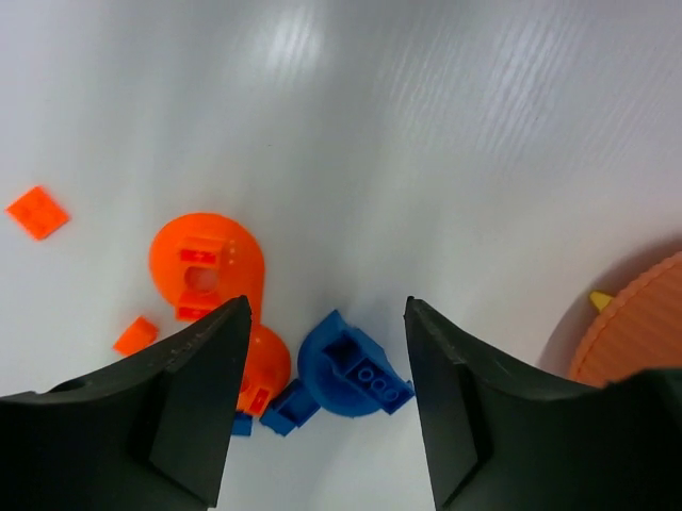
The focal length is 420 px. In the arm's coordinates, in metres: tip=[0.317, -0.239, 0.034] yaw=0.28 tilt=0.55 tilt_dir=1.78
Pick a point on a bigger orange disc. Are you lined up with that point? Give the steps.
Bigger orange disc: at (207, 261)
Where the gripper would land: (325, 274)
Gap right in the picture: about -0.045 m
Gap up in the picture: about 0.014 m
Picture right, in the arm's axes = (cos(yaw), sin(yaw)) = (cos(0.28), sin(0.28)) = (0.961, 0.276)
Picture up, in the arm's axes = (-sin(yaw), cos(yaw)) = (-0.276, 0.961)
Move = gap right * picture right + gap up * picture up = -0.045 * (0.961, 0.276) + 0.014 * (-0.276, 0.961) = (-0.047, 0.001) m
Target = tip + move = (0.317, -0.239) + (-0.047, 0.001) = (0.270, -0.238) m
Length of the move = sqrt((-0.047)^2 + 0.001^2) = 0.047 m
Lined up (within 0.02 m)? 0.047 >= 0.02, so no
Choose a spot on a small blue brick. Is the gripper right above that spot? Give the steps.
Small blue brick: at (288, 405)
Where the gripper would land: (325, 274)
Gap right in the picture: about -0.019 m
Gap up in the picture: about -0.064 m
Picture right, in the arm's axes = (cos(yaw), sin(yaw)) = (cos(0.28), sin(0.28)) = (0.961, 0.276)
Picture up, in the arm's axes = (-sin(yaw), cos(yaw)) = (-0.276, 0.961)
Move = gap right * picture right + gap up * picture up = -0.019 * (0.961, 0.276) + (-0.064) * (-0.276, 0.961) = (-0.001, -0.067) m
Target = tip + move = (0.317, -0.239) + (-0.001, -0.067) = (0.316, -0.306) m
Length of the move = sqrt((-0.001)^2 + (-0.067)^2) = 0.067 m
Lined up (within 0.02 m)? 0.067 >= 0.02, so no
